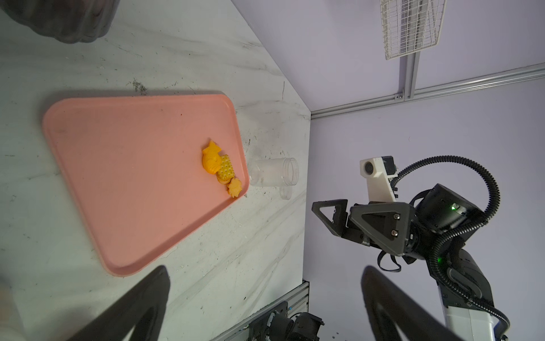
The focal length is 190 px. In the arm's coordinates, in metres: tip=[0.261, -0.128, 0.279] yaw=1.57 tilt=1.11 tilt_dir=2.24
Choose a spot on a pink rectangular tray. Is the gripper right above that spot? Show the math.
Pink rectangular tray: at (127, 145)
Going straight down, the gripper lands at: (88, 228)
Error right in the picture ≈ 0.033 m
Error up in the picture ≈ 0.103 m
Picture right, in the arm's axes = (cos(yaw), sin(yaw)) = (cos(1.57), sin(1.57)) = (0.001, 1.000)
Picture up, in the arm's axes = (-sin(yaw), cos(yaw)) = (-1.000, 0.001)
Move = error right × picture right + error up × picture up = 0.033 × (0.001, 1.000) + 0.103 × (-1.000, 0.001) = (-0.103, 0.033) m
New position = tip + move = (0.261, -0.128) + (-0.103, 0.033) = (0.158, -0.095) m
Distance to move = √((-0.103)² + 0.033²) = 0.108 m
Lined up (within 0.02 m)? 0.108 ≥ 0.02, so no
